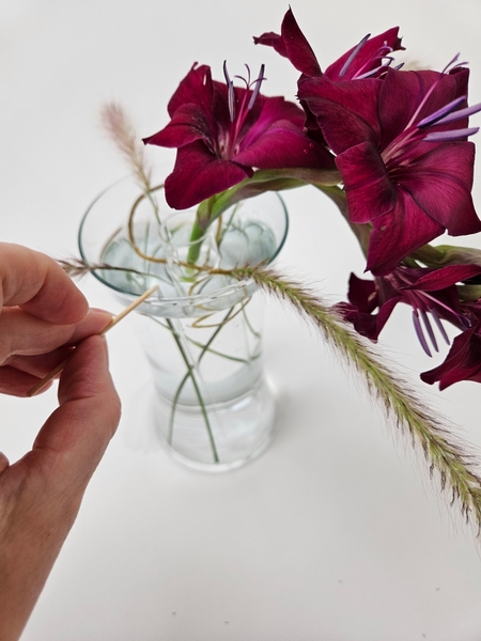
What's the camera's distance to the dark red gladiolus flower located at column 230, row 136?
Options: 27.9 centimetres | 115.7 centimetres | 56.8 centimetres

56.8 centimetres

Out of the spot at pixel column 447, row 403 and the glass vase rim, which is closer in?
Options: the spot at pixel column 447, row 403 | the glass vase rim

the glass vase rim

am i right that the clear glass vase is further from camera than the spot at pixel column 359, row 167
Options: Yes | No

Yes

